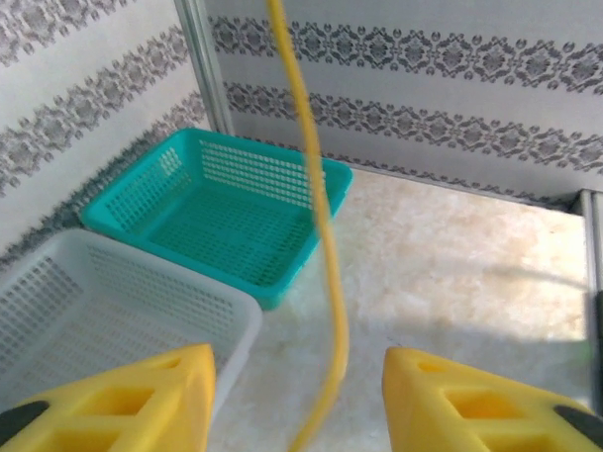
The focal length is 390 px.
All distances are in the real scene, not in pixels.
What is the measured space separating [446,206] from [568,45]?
0.281 m

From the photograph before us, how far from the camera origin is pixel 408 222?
2.141 ft

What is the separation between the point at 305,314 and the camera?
0.549 metres

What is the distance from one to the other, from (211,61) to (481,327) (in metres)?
0.688

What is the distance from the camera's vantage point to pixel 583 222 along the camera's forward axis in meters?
0.624

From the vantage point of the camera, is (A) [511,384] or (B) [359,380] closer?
(A) [511,384]

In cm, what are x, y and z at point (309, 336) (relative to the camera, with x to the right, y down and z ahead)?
(1.1, 14.9, 52.4)

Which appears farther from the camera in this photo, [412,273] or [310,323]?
[412,273]

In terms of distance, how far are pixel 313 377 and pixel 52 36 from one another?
57.6 centimetres

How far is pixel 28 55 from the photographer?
19.76 inches

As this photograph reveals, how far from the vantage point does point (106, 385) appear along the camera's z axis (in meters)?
0.071

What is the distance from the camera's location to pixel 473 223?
2.098ft

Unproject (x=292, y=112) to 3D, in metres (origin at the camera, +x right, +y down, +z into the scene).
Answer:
(-0.019, -0.237, 0.812)

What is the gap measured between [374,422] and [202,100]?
0.704m

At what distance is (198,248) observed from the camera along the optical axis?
64.2 cm

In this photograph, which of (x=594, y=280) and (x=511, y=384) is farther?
(x=594, y=280)

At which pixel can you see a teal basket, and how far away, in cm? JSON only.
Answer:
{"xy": [234, 217], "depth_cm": 68.5}

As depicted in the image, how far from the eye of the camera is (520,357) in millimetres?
483
